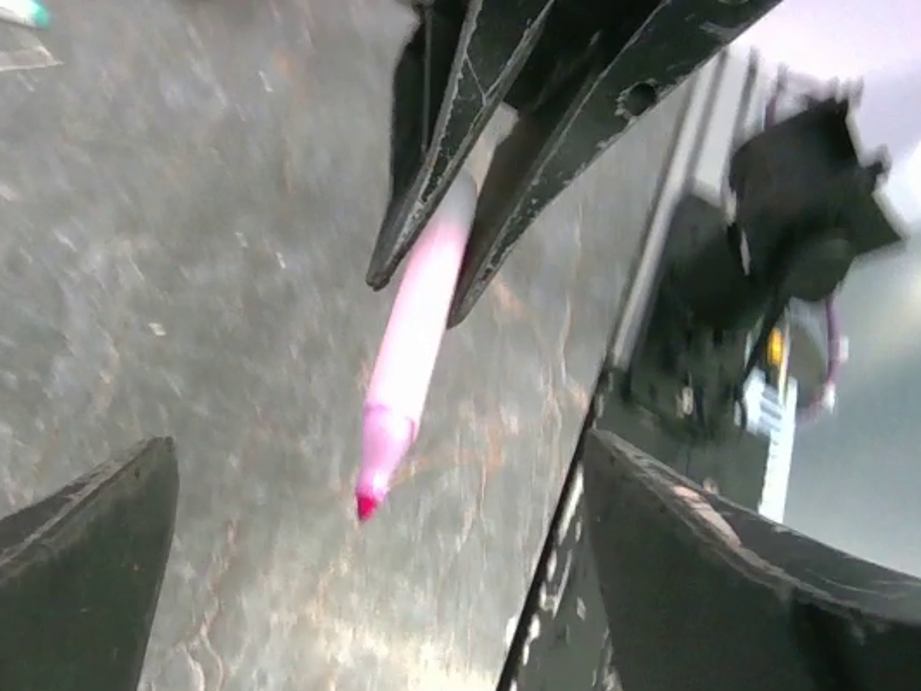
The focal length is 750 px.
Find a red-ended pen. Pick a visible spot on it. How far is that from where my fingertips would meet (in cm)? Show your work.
Where the fingertips would meet: at (378, 451), depth ≈ 14.9 cm
Red-ended pen: at (424, 291), depth ≈ 19.9 cm
Forward = object depth − fingertip depth = 19.9 − 14.9 = 5.0 cm
Right of the fingertips ≈ 1.1 cm
Down from the fingertips ≈ -3.6 cm
Total distance = √(forward² + right² + down²) = √(5.0² + 1.1² + (-3.6)²) = 6.3 cm
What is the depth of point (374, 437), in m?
0.182
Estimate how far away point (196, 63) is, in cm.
46.2
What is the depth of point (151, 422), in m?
0.352
